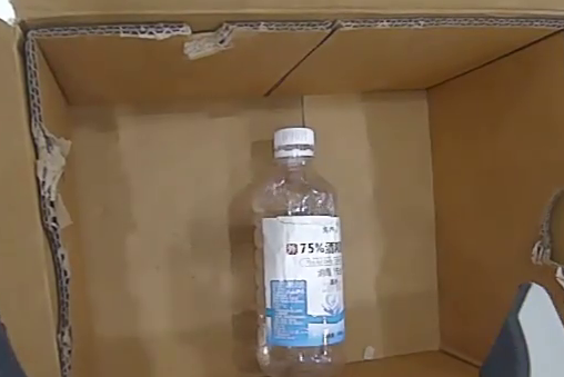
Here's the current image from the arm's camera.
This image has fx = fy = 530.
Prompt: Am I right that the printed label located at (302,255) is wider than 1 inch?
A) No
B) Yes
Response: B) Yes

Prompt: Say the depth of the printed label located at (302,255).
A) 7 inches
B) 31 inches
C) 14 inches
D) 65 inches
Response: C) 14 inches

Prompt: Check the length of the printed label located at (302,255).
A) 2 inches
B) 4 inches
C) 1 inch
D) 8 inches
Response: B) 4 inches

